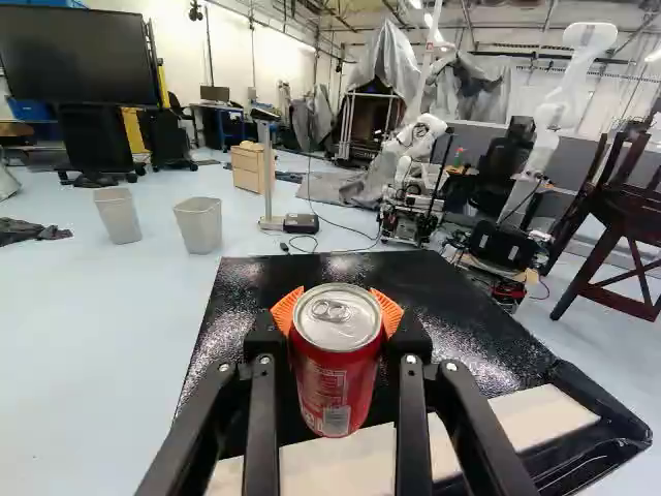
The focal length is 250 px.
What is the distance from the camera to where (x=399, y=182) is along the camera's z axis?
2.370 m

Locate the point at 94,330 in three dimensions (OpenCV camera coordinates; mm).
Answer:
(-1241, 361, 1223)

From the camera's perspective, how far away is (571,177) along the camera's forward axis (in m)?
2.663

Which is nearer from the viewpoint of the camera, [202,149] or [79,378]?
[79,378]

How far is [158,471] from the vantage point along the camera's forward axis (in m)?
0.079

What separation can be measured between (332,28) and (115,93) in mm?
6603

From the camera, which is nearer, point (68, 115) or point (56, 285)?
point (56, 285)

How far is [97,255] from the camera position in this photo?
1780mm

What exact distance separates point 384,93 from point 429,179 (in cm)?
294.5

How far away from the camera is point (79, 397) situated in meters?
0.938

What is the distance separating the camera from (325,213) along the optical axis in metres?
3.032

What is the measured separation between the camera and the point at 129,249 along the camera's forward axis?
1.901 metres

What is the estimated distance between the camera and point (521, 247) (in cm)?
136.5

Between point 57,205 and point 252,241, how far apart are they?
2.184 metres

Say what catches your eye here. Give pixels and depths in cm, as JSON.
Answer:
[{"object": "wooden box", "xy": [248, 169], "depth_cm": 334.2}, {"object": "red aluminium drink can", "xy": [337, 384], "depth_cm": 14.3}]

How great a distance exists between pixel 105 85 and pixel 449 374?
3929 mm

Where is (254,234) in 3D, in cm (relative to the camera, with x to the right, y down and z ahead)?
(-82.6, -23.7, 238.6)
